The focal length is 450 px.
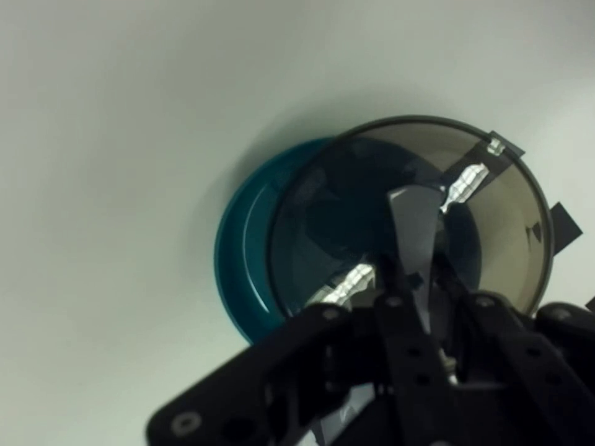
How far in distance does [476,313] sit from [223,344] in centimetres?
15.4

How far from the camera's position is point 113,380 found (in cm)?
25.3

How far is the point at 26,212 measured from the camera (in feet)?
0.74

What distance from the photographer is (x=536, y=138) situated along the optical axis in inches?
7.67

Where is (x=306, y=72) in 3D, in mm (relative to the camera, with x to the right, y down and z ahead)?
(4, -65, 196)

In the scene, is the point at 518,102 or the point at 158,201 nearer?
the point at 518,102

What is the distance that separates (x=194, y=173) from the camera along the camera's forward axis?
8.41 inches

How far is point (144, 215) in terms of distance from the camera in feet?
0.73

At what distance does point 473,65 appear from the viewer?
0.19 m

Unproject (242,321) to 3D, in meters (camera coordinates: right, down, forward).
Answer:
(-0.027, 0.048, 0.224)

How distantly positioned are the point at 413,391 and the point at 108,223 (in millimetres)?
183

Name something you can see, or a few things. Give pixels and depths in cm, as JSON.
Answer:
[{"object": "lid", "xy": [355, 214], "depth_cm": 18.4}]

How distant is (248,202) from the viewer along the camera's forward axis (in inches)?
8.35

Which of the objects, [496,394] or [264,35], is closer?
[496,394]

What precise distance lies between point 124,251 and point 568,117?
8.44 inches

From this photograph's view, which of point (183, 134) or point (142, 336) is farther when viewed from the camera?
point (142, 336)

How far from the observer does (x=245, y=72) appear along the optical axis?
19.8cm

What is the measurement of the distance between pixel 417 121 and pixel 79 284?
182mm
